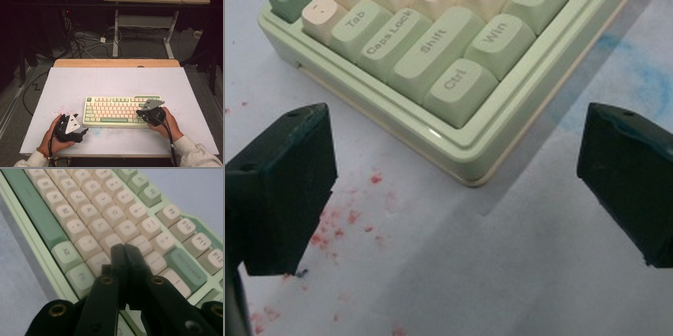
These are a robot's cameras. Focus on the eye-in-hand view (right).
What would you say the width of the Ctrl key @ (461, 92) is? [inches] Number only. 0.9
How far into the scene is the Ctrl key @ (461, 92), counting from the camera? [inches] Number only. 4.5
